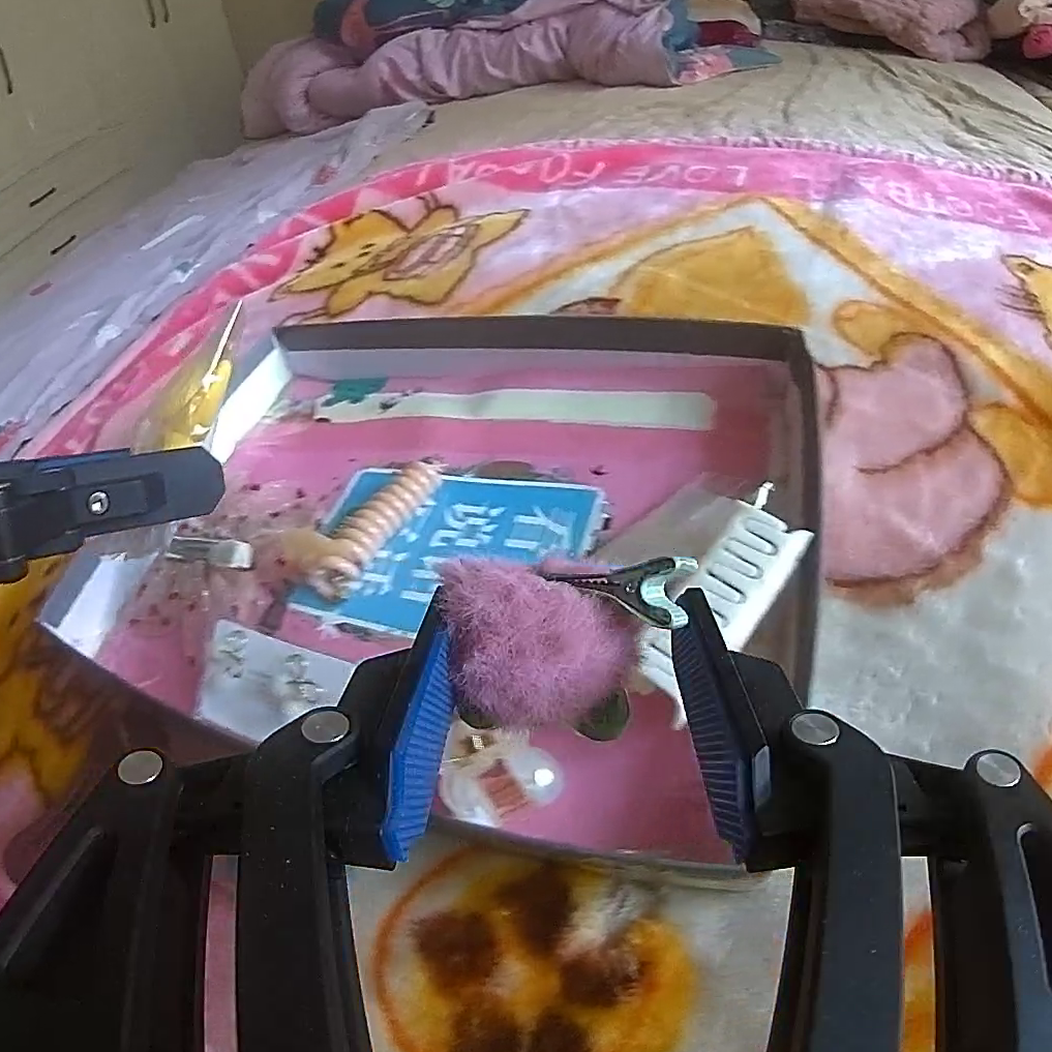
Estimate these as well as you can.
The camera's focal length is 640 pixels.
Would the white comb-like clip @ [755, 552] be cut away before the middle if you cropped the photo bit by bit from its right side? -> Yes.
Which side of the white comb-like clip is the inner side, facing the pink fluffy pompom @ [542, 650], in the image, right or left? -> Left.
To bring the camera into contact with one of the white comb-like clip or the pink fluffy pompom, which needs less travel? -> The pink fluffy pompom.
